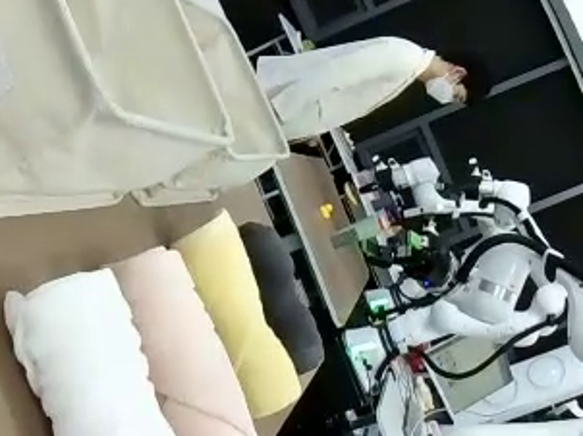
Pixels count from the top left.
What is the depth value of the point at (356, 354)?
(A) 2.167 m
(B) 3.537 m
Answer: A
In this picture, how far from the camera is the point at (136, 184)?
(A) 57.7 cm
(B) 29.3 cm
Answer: A
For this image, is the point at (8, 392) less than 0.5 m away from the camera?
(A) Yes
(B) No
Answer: A
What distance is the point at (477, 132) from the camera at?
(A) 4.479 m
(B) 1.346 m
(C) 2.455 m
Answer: A
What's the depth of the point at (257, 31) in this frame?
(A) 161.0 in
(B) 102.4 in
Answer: A
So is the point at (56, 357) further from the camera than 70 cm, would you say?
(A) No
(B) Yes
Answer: A
